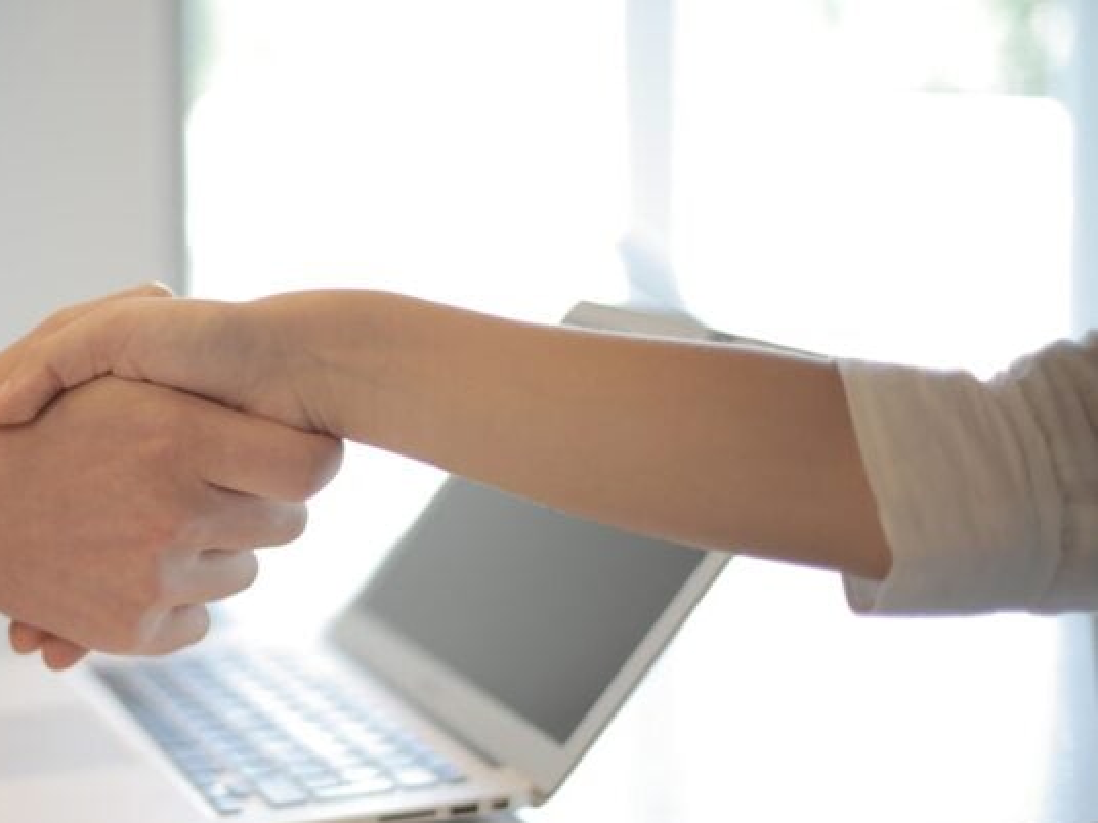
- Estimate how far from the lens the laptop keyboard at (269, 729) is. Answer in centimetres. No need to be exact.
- Roughly 116 centimetres
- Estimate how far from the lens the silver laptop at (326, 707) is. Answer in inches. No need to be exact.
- Roughly 47 inches
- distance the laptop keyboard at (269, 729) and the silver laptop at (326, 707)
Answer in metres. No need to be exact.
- Roughly 0.03 metres
